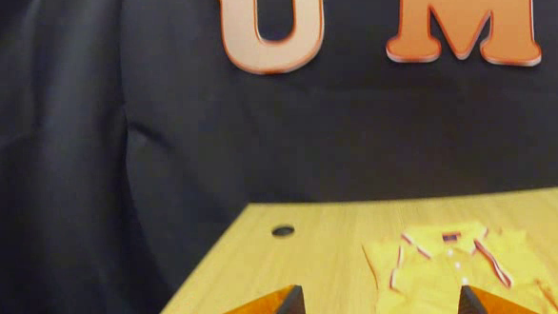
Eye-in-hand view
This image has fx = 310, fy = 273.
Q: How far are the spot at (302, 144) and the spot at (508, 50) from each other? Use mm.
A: 576 mm.
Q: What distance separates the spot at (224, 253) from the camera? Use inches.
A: 26.3 in.
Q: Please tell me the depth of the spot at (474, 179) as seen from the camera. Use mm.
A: 661 mm.
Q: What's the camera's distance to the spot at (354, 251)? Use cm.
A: 58.5 cm.
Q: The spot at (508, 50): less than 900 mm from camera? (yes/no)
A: Yes.
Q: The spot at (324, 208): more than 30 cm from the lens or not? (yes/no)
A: Yes.
